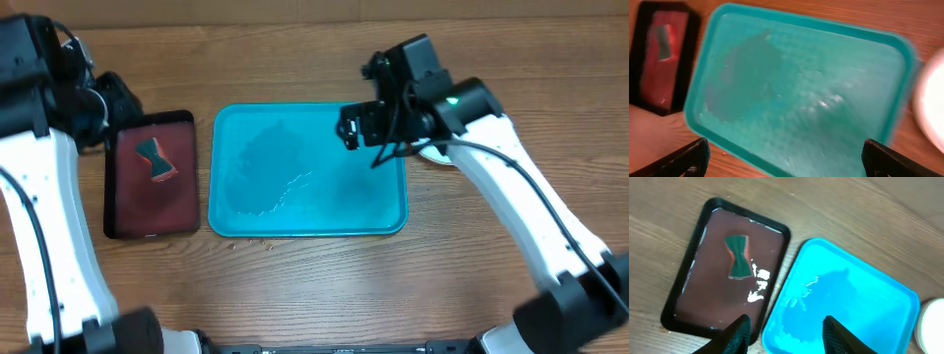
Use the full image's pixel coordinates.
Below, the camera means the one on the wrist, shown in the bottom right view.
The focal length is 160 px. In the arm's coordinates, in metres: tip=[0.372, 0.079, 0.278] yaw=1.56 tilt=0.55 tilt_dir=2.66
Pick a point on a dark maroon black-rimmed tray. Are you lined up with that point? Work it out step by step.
Dark maroon black-rimmed tray: at (703, 295)
Going straight down, the gripper lands at: (753, 283)
Offset right in the picture ≈ -0.106 m
Offset up in the picture ≈ -0.023 m
Picture right, in the arm's axes = (cos(yaw), sin(yaw)) = (cos(1.56), sin(1.56)) = (0.011, 1.000)
Picture up, in the arm's axes = (-sin(yaw), cos(yaw)) = (-1.000, 0.011)
Move = offset right × picture right + offset up × picture up = -0.106 × (0.011, 1.000) + (-0.023) × (-1.000, 0.011) = (0.022, -0.106) m
Target = tip + move = (0.372, 0.079) + (0.022, -0.106) = (0.394, -0.027) m
Distance to move = √(0.022² + (-0.106)²) = 0.108 m
Lined up (within 0.02 m)? 0.108 ≥ 0.02, so no
